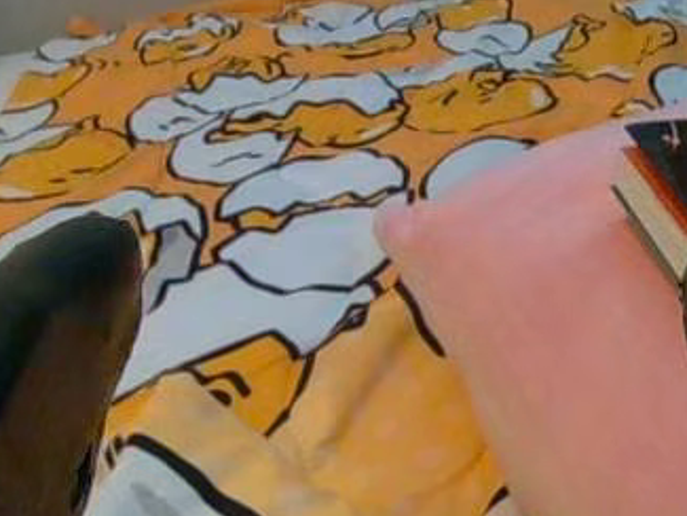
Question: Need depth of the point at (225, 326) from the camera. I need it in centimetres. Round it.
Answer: 48 centimetres

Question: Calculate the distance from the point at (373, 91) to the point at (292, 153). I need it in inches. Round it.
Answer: 6 inches

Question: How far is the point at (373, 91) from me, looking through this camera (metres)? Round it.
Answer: 0.80 metres

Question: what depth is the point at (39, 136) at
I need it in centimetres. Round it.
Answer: 81 centimetres

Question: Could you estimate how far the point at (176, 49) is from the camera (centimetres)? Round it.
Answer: 99 centimetres

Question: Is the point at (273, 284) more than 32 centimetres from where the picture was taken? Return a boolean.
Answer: true

